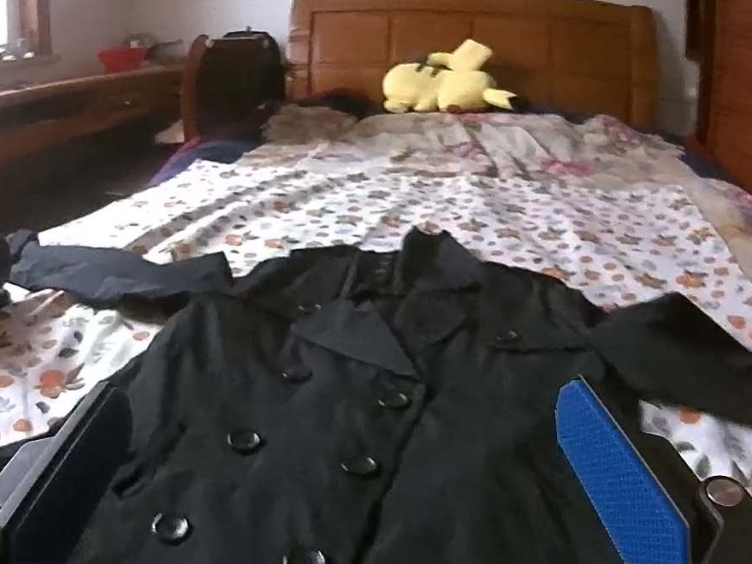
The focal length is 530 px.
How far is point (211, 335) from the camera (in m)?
0.513
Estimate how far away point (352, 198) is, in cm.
104.4
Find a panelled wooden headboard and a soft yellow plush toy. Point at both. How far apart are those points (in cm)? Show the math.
Panelled wooden headboard: pixel (580, 55), depth ≈ 180.8 cm
Soft yellow plush toy: pixel (452, 82), depth ≈ 178.4 cm
Offset in the image plane ≈ 55.2 cm
Depth offset = 180.8 - 178.4 = 2.4 cm
Straight-line distance = √(offset in the image plane² + depth offset²) = √(55.2² + 2.4²) = 55.3 cm
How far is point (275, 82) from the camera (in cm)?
201.0
